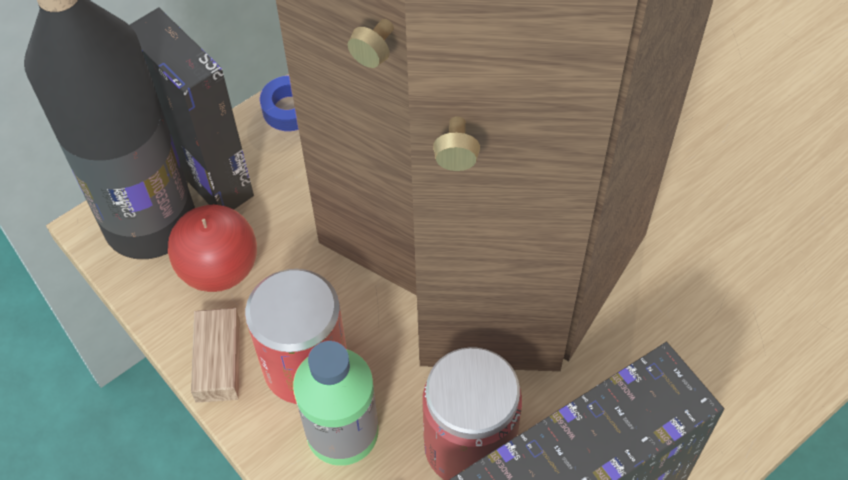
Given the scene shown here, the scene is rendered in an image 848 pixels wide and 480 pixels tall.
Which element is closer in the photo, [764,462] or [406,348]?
[764,462]

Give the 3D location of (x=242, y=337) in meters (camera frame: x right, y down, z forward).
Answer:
(-0.160, 0.086, 0.993)

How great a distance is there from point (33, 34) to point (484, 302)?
0.392 meters

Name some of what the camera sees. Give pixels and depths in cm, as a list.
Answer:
- bottle [337,404]: 84.3 cm
- box [195,111]: 92.8 cm

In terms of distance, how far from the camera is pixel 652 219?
1.053 m

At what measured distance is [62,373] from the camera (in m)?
1.953

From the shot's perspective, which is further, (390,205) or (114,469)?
(114,469)

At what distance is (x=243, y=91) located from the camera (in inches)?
65.08

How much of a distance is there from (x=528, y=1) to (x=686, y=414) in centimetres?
33.6

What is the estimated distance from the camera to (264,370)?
92.8 centimetres

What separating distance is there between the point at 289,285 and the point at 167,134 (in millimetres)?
176

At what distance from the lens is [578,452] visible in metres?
0.767

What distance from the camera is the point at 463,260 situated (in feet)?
2.685

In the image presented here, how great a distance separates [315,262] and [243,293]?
0.233ft

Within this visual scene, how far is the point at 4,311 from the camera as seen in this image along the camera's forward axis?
6.625 feet

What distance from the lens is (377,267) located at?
3.314 ft

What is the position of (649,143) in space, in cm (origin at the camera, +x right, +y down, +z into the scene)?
(16.5, -7.0, 82.2)

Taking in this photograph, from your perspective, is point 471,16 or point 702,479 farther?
point 702,479
